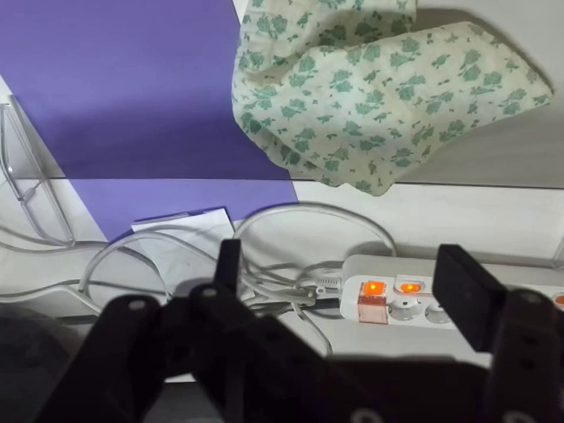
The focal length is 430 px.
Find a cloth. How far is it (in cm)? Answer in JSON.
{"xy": [382, 106], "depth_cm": 36.9}
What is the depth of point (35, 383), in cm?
72.0
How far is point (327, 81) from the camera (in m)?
0.363
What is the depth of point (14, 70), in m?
0.441
